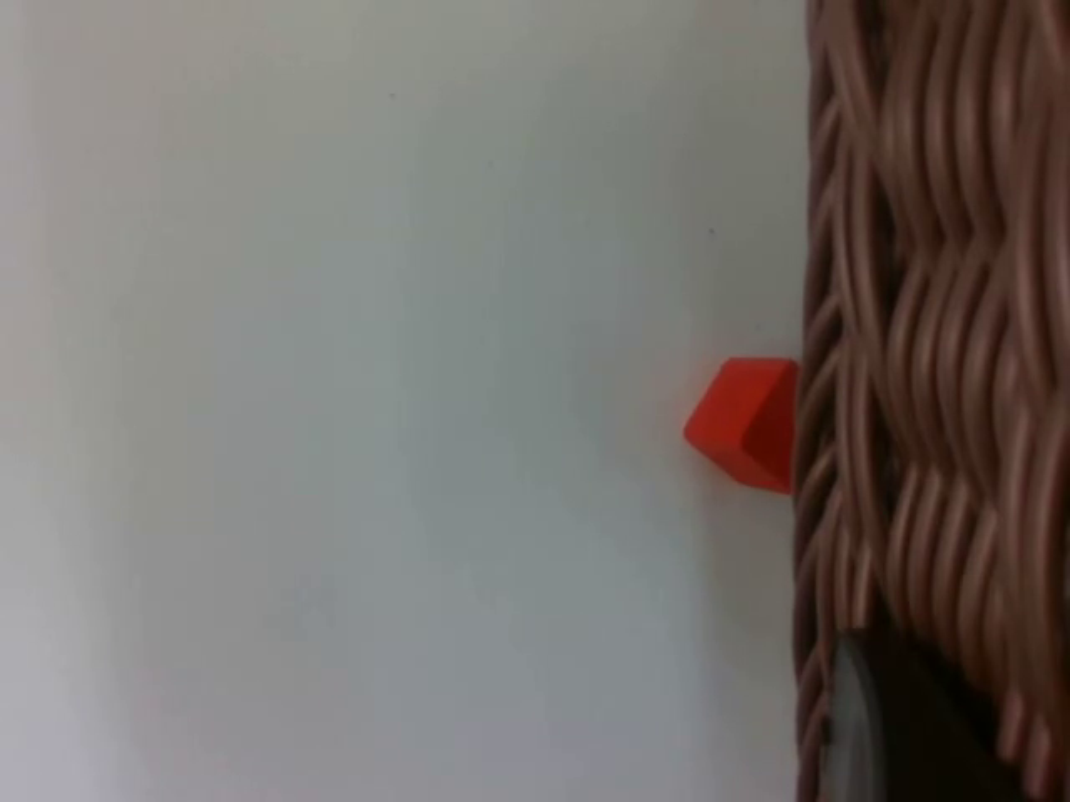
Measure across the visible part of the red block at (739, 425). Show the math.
Real size: about 3.8 cm
Edge pixels: (737, 481), (742, 358)
Size in pixels = sqrt((742 - 737)^2 + (481 - 358)^2) = 123 px
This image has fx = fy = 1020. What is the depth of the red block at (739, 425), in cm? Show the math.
Depth = focal length * real size / size in pixels = 1020 * 3.8 / 123 = 31.5 cm
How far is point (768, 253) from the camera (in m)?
0.328
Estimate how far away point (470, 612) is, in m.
0.292
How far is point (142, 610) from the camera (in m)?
0.257
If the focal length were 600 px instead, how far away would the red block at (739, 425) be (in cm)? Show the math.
Depth = focal length * real size / size in pixels = 600 * 3.8 / 123 = 18.5 cm
